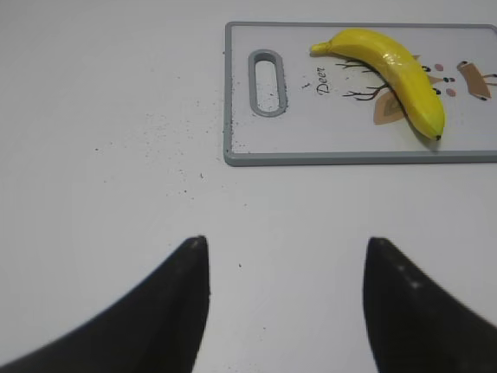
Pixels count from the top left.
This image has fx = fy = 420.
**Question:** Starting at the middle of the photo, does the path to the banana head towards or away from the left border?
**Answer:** Away from

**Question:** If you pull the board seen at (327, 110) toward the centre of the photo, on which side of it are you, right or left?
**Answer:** Left

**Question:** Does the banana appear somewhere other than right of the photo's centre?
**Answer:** No

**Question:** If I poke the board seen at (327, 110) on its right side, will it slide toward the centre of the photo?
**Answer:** Yes

